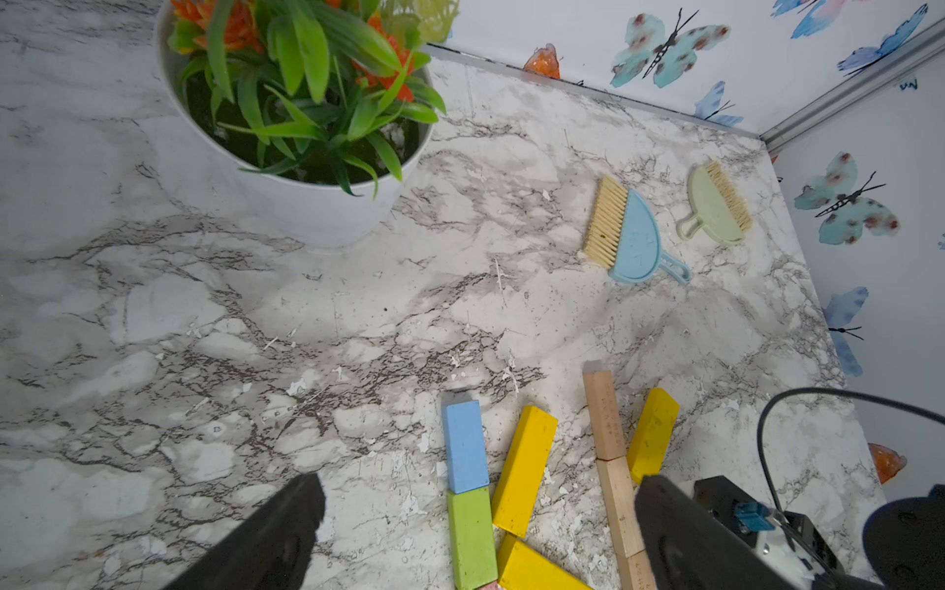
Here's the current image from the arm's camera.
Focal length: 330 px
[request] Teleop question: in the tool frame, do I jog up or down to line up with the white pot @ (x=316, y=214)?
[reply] up
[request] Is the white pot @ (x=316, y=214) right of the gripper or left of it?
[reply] left
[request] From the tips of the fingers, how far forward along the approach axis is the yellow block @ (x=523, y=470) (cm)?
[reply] 12.0cm
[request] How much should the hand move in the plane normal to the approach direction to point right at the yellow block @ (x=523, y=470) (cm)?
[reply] right 3.8cm and down 14.8cm
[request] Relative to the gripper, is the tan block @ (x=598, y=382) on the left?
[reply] no
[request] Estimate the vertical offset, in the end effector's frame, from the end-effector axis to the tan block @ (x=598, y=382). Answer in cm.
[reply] down 12.2cm
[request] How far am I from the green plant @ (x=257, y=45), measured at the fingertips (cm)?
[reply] 17.1cm
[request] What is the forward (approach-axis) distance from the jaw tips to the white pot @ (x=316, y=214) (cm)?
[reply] 12.2cm
